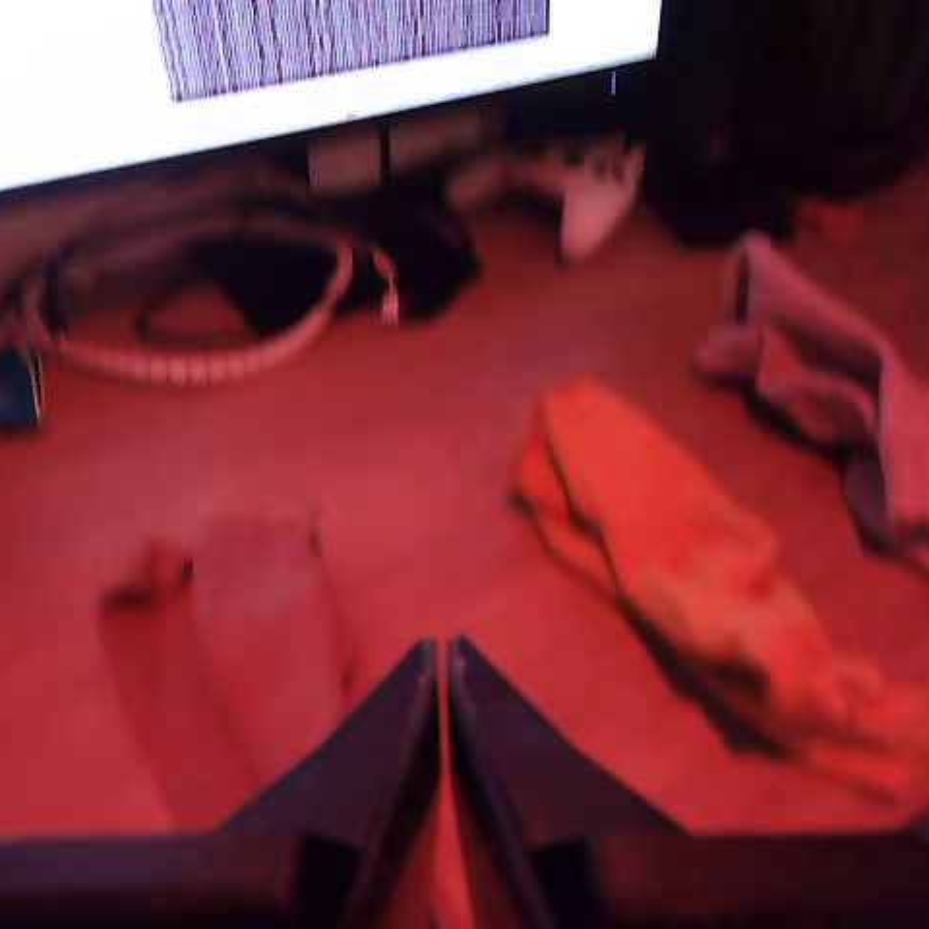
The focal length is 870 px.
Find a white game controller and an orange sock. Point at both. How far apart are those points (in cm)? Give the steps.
White game controller: pixel (595, 179), depth: about 64.8 cm
Orange sock: pixel (624, 504), depth: about 41.4 cm
Gap in the image plane: about 23.5 cm
Depth gap = 64.8 - 41.4 = 23.4 cm
Straight-line distance = sqrt(gap in the image plane^2 + depth gap^2) = sqrt(23.5^2 + 23.4^2) = 33.2 cm
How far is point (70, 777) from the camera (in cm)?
32.9
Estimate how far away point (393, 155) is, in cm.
72.6
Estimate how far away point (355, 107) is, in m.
0.591
